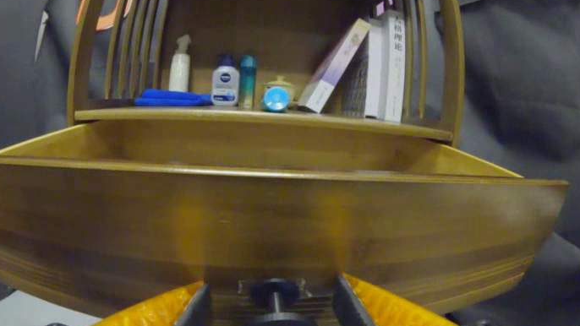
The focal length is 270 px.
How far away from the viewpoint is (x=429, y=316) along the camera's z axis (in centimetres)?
8.5

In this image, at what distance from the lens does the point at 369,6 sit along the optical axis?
61.5 cm

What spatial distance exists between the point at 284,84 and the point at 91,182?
1.680ft

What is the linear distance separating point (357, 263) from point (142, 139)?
0.361m

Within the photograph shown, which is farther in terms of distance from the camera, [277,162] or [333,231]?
[277,162]

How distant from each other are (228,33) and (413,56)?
445 millimetres

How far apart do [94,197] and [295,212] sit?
10.3cm

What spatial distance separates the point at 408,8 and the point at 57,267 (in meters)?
0.698

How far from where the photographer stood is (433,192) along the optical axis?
0.131 m

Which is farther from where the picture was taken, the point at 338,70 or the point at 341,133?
the point at 338,70

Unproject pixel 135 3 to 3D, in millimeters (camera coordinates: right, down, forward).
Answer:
(-285, -358, 367)

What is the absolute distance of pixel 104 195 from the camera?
0.111m

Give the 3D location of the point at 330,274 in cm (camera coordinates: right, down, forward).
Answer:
(2.4, 7.1, 14.1)

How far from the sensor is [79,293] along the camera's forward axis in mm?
131

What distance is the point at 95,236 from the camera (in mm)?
118

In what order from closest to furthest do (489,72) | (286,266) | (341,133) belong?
(286,266)
(341,133)
(489,72)

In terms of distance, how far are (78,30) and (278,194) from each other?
0.378m

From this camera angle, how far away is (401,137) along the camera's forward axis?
0.414 meters

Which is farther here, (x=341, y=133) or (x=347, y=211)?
(x=341, y=133)

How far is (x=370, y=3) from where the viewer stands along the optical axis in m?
0.604

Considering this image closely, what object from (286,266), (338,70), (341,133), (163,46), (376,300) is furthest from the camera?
(163,46)

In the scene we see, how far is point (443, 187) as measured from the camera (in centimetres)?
13.1

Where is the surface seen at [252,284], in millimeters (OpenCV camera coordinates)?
(-20, 76, 135)
